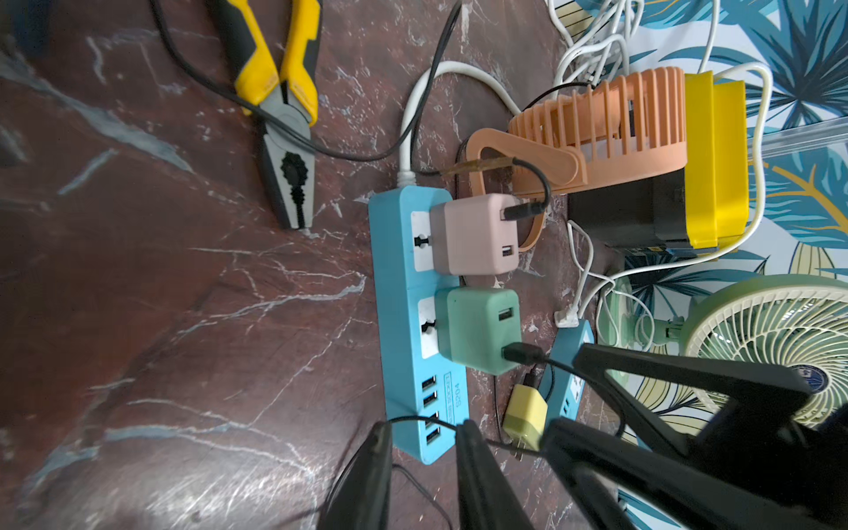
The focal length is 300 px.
The green adapter at x=478, y=319 sideways from the fingers: how far? No need to be exact. Write numbers in words. -> Three centimetres to the right
distance camera the light-blue power strip at x=425, y=385
No need to be exact. Write numbers in words. -> Eighteen centimetres
